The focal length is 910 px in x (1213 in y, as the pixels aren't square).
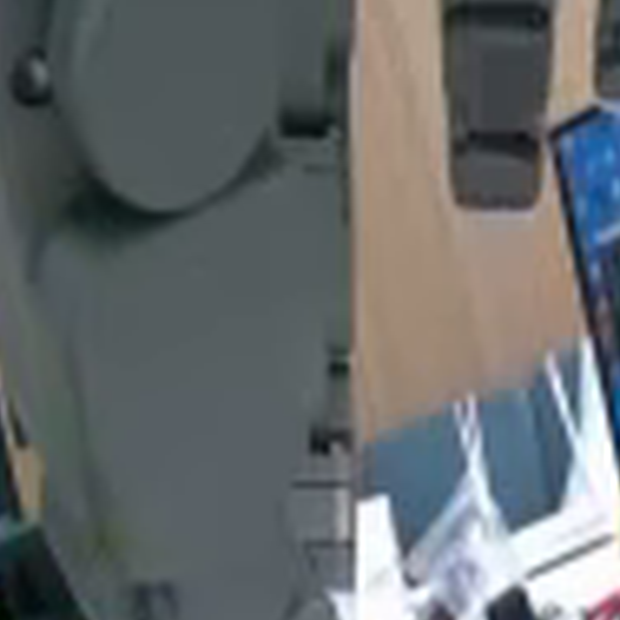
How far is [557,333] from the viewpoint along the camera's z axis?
8.457ft

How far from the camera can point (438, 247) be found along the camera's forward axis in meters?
2.752

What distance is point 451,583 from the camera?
99.8 centimetres

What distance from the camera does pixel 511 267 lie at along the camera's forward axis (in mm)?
2637

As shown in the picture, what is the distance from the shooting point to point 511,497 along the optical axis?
239.5 cm

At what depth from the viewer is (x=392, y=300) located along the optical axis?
9.324ft

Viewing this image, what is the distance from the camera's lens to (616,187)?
92.3 centimetres

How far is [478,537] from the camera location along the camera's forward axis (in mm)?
1007

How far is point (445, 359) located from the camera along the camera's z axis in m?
2.757
